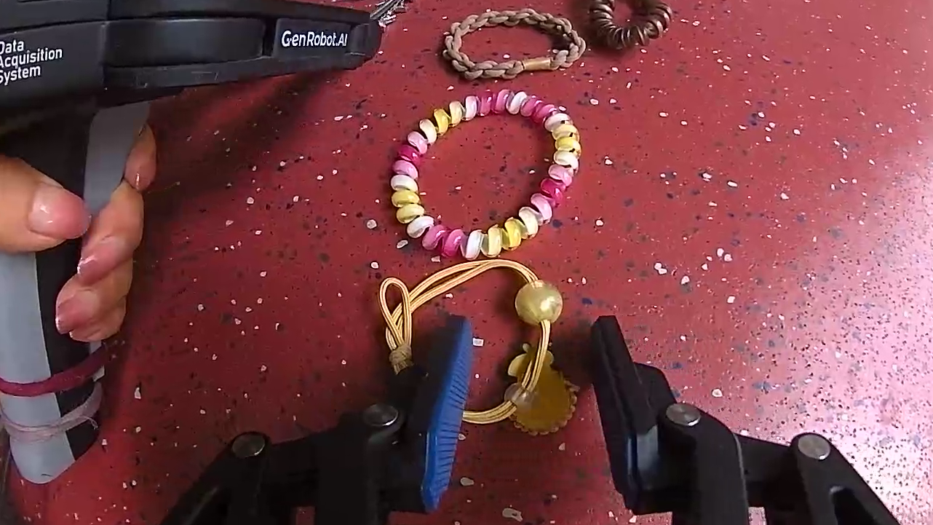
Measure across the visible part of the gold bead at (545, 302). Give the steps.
True size: about 1.4 cm
Endpoints: (514, 302), (562, 302)
Size in pixels = 562 - 514 = 48 px
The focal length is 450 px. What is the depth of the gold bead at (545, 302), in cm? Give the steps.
Depth = focal length * true size / size in pixels = 450 * 1.4 / 48 = 13.1 cm
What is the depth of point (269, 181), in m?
0.159
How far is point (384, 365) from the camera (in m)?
0.126
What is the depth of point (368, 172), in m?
0.161
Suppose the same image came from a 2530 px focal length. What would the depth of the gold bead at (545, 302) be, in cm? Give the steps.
Depth = focal length * true size / size in pixels = 2530 * 1.4 / 48 = 73.8 cm
